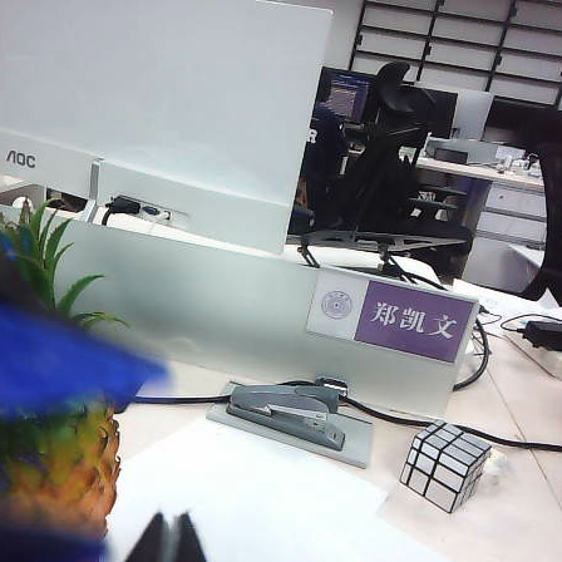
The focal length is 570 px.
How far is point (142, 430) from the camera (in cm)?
60.7
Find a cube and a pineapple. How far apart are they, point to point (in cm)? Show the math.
Cube: pixel (443, 469), depth: about 55.7 cm
Pineapple: pixel (44, 471), depth: about 31.0 cm
Gap in the image plane: about 31.9 cm
Depth gap = 55.7 - 31.0 = 24.7 cm
Distance = sqrt(gap in the image plane^2 + depth gap^2) = sqrt(31.9^2 + 24.7^2) = 40.3 cm
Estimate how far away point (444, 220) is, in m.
3.730
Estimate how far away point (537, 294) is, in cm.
185.6
